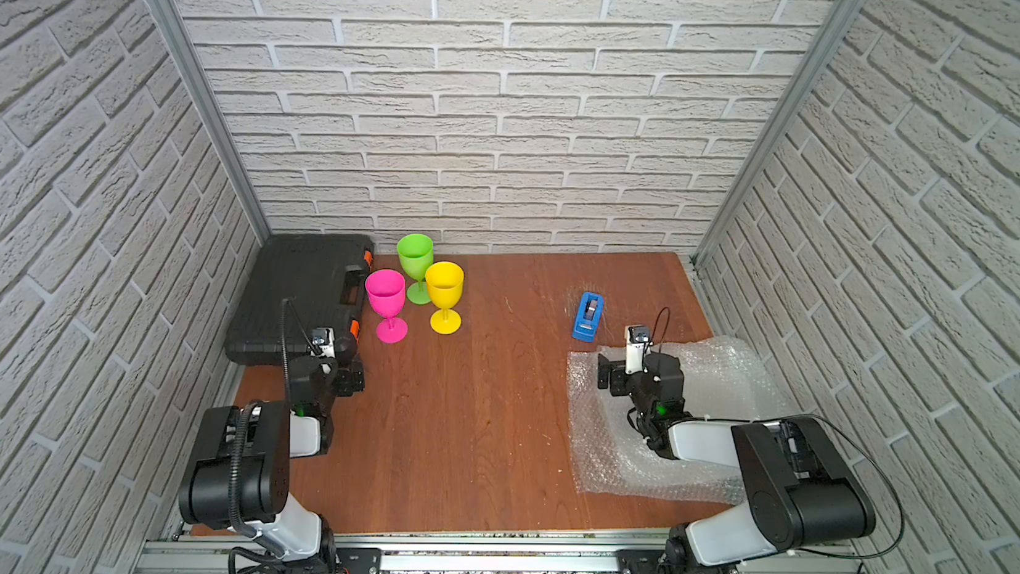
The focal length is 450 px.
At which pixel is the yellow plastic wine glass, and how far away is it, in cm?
(445, 278), 100.1 cm
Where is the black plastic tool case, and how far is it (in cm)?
(284, 262), 111.5 cm
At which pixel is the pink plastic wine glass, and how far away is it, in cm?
(387, 292), 94.1 cm
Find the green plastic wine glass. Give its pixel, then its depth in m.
(415, 251), 1.049 m
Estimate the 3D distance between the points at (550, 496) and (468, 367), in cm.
32.0
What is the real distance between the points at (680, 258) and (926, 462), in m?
0.702
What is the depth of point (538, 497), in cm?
84.4
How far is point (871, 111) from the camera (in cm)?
74.3
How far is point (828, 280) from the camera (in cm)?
82.5
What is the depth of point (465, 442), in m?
0.906
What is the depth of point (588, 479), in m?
0.847
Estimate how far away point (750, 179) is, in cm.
103.4
